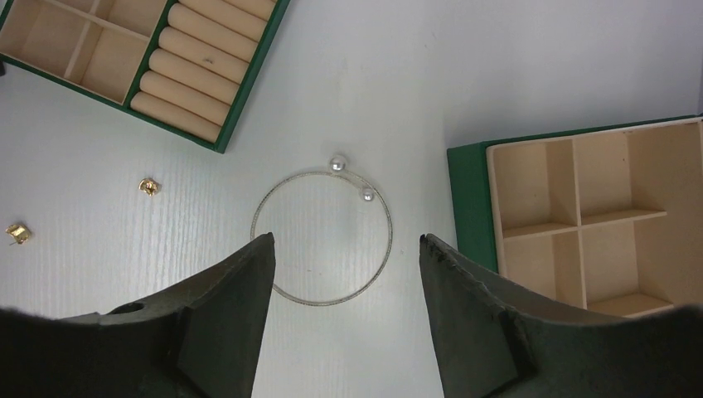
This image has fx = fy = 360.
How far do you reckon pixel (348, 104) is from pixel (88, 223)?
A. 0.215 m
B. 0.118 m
A. 0.215 m
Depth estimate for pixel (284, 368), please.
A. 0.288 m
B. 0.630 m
A. 0.288 m
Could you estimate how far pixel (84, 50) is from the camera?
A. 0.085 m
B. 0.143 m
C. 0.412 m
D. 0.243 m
D. 0.243 m
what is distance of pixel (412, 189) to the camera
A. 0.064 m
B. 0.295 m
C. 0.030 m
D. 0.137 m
B. 0.295 m
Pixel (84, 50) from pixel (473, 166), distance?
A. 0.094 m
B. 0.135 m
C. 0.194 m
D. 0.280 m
D. 0.280 m
